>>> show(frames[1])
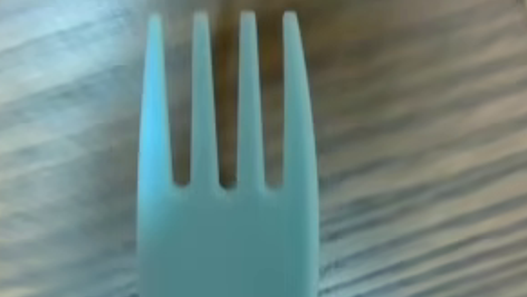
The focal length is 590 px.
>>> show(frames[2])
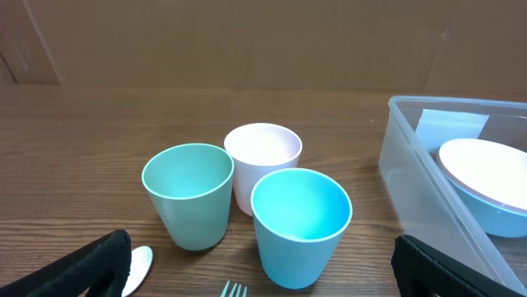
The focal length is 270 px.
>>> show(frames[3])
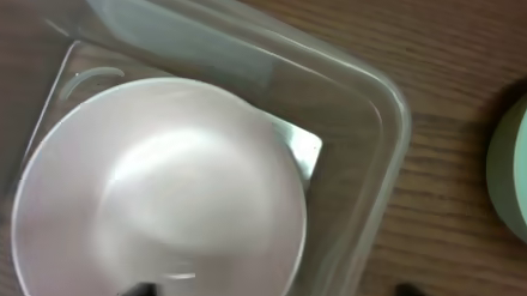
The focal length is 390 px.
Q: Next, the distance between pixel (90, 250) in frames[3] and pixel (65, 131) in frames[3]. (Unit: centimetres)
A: 5.2 cm
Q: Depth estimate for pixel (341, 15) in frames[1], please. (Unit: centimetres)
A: The depth is 11.0 cm.
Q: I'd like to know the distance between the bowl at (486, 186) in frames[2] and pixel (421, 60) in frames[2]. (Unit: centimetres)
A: Close to 38.9 cm.
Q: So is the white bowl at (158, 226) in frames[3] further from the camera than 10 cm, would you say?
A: Yes
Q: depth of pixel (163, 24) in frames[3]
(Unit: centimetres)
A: It's roughly 14.8 cm from the lens.
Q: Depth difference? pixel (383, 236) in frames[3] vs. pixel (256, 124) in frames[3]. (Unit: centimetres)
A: That's about 5.4 cm.
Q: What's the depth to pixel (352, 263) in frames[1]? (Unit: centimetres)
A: Approximately 12.4 cm.
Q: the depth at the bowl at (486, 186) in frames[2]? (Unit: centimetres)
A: Estimated at 26.3 cm.
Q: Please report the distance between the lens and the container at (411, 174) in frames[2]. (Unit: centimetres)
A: It's 26.7 cm away.
